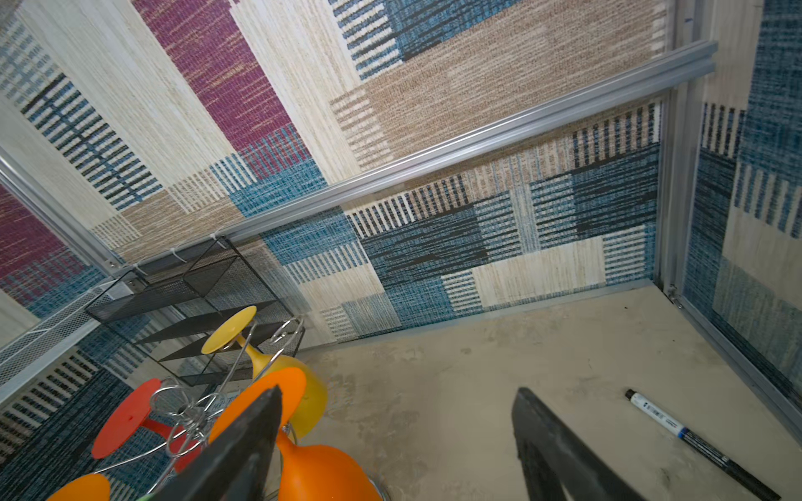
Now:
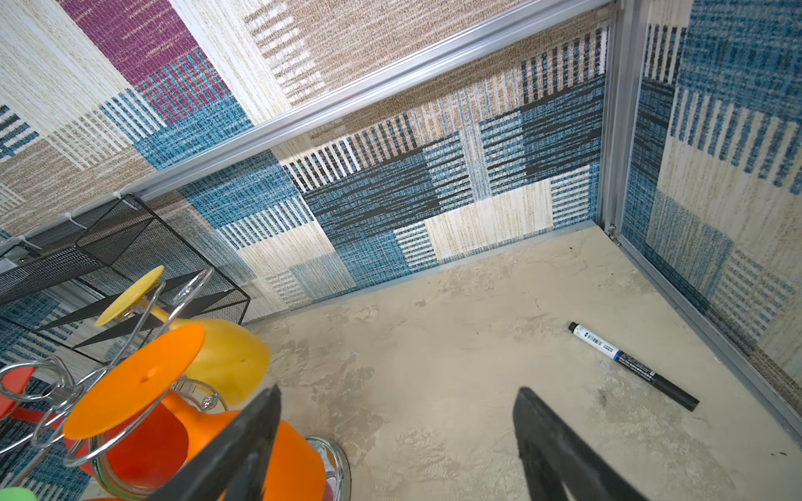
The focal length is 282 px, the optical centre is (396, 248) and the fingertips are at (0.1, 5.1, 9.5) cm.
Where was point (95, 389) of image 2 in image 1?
[222, 416]
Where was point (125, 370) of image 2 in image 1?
[243, 403]
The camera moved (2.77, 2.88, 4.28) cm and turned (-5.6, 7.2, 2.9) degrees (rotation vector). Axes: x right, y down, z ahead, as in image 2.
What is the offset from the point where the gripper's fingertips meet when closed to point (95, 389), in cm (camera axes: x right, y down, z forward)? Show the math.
Match in image 1: (222, 416)
Lens distortion: small
Corrected for the turn = (222, 416) rotated by (5.6, -7.2, -2.9) degrees = (189, 403)
Parallax in x = 189 - 95 = 94 px
Pixels from centre = 189 - 396 = -207 px
Depth = (focal length × move right - pixels from centre × move ahead) / parallax = (282 × 2.77 - (-207) × 4.28) / 94 = (781.14 - (-885.96)) / 94 = 1667.1 / 94 = 17.7 cm
Right of the camera ≈ -19.0 cm
Down from the camera ≈ 8.3 cm
From the fingertips = (right, down, depth) - fingertips = (-19.0, 8.3, 17.7) - (0.1, 5.1, 9.5) = (-19.1, 3.2, 8.2) cm
Between the fingers? no
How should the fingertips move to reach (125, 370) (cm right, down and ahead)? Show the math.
Match in image 1: (243, 403)
Lens distortion: small
Corrected for the turn = (243, 403) rotated by (5.6, -7.2, -2.9) degrees = (211, 388)
Parallax in x = 211 - 125 = 86 px
Pixels from centre = 211 - 396 = -185 px
Depth = (focal length × move right - pixels from centre × move ahead) / parallax = (282 × 2.77 - (-185) × 4.28) / 86 = (781.14 - (-791.8)) / 86 = 1572.94 / 86 = 18.3 cm
Right of the camera ≈ -17.6 cm
Down from the camera ≈ 7.4 cm
From the fingertips = (right, down, depth) - fingertips = (-17.6, 7.4, 18.3) - (0.1, 5.1, 9.5) = (-17.7, 2.3, 8.8) cm
Between the fingers? no
